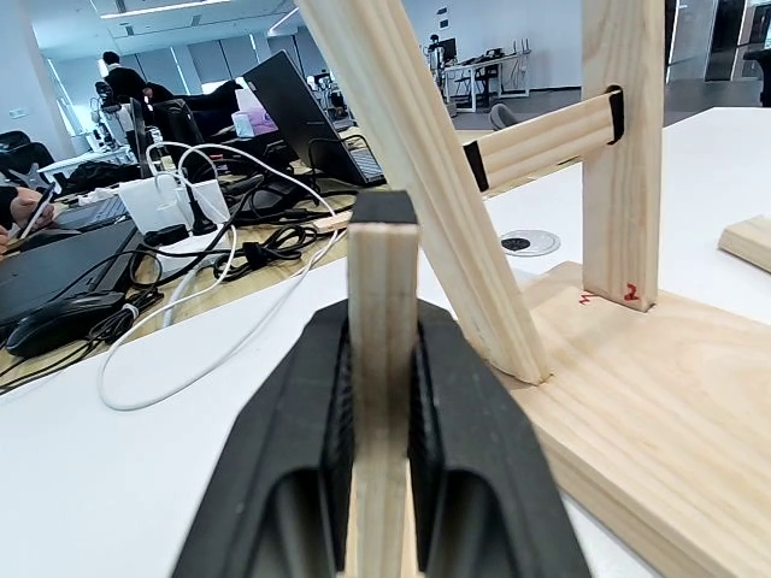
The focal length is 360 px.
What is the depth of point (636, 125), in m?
0.17
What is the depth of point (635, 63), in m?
0.16
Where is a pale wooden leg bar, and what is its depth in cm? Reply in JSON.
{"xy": [507, 155], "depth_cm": 15.5}
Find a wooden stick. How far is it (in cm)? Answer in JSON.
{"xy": [622, 29], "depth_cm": 16.1}
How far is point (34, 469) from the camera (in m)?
0.21
